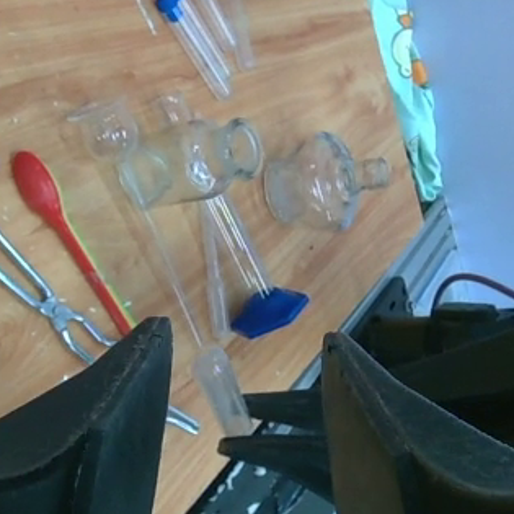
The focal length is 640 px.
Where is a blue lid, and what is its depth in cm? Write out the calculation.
Pixel: (271, 310)
Edge pixels: (232, 326), (306, 295)
Span in the image = sqrt((306 - 232)^2 + (326 - 295)^2) = 80 px
Physical span: about 5.5 cm
Distance = focal length * physical span / span in the image = 640 * 5.5 / 80 = 44.0 cm
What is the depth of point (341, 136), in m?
0.624
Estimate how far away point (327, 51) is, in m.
0.614
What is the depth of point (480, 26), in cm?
74.5
